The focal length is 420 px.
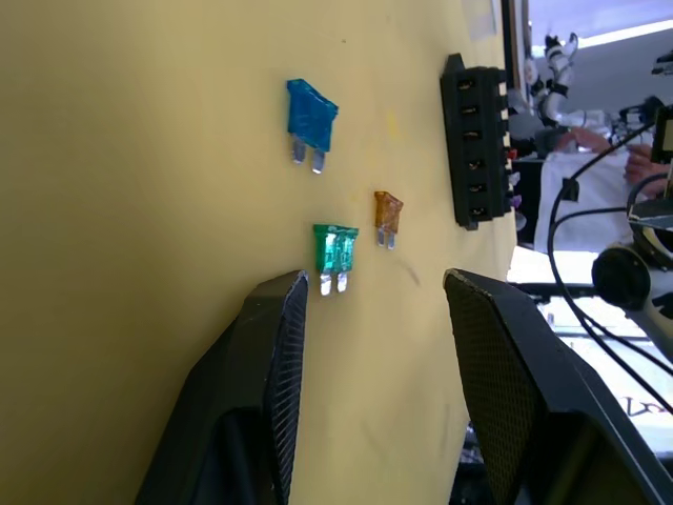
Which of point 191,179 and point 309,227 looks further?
point 309,227

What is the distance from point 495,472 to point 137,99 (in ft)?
0.28

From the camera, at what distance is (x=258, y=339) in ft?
0.22

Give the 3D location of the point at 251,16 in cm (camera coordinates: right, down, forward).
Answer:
(-2.0, -5.2, 9.3)

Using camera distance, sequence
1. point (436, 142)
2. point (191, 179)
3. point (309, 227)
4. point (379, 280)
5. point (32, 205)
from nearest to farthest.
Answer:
point (32, 205) → point (191, 179) → point (309, 227) → point (379, 280) → point (436, 142)

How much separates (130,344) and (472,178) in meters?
0.23

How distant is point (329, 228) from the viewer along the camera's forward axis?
11.3 cm

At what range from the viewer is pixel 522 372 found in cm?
6.1

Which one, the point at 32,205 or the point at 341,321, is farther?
the point at 341,321

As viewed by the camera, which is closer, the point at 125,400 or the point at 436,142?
the point at 125,400

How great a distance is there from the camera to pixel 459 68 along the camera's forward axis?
25.8 cm

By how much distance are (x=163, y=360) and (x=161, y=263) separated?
1.6 cm

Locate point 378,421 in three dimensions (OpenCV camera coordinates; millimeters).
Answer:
(13, 57, 135)

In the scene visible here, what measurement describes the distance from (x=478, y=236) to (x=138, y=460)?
0.31 metres

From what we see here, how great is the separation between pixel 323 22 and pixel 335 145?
36mm

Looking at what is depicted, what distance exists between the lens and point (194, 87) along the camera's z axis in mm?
77

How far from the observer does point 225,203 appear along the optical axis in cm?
8.2

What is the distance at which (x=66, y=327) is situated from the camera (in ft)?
0.18

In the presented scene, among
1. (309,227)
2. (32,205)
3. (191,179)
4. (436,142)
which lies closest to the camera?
(32,205)

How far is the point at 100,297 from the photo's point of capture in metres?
0.06

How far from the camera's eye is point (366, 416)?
129mm

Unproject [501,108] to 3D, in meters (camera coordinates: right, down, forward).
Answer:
(0.097, -0.083, 0.247)

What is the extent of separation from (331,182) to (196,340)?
0.06 meters
